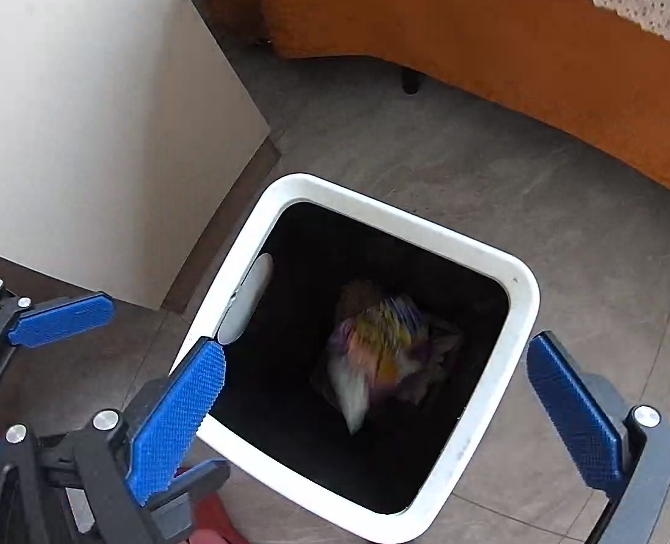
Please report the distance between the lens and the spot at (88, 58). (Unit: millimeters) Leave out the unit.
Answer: 248
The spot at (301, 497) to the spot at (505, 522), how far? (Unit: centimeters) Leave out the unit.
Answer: 38.6
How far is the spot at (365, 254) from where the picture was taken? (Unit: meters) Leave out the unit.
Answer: 0.343
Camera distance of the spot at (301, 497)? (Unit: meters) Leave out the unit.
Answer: 0.214
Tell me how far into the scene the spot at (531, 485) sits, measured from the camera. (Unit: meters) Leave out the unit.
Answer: 0.413
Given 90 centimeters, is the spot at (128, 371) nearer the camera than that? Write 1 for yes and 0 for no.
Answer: 1
